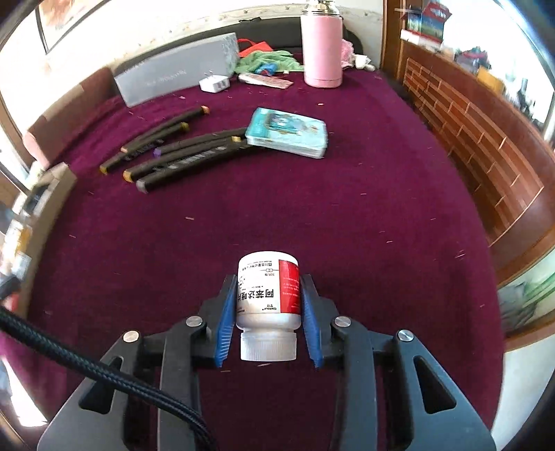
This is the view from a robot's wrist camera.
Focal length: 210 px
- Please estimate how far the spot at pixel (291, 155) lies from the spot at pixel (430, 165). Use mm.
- 163 mm
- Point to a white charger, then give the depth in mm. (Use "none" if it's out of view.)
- (215, 83), 327 mm
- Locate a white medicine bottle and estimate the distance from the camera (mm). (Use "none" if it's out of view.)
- (268, 295), 97 mm
